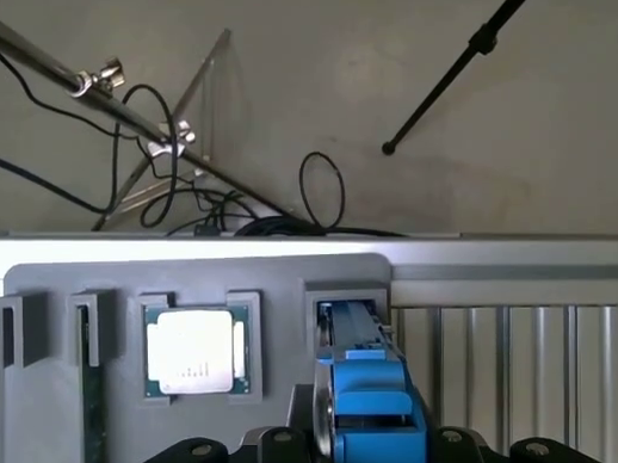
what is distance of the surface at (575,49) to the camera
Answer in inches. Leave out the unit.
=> 44.7
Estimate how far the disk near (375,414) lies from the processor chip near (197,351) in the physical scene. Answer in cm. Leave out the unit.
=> 16.0
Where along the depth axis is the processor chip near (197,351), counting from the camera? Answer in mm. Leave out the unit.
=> 242
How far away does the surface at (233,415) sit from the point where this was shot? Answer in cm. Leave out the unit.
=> 25.6
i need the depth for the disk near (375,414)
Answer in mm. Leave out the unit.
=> 101
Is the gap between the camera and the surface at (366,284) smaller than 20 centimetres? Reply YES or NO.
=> NO
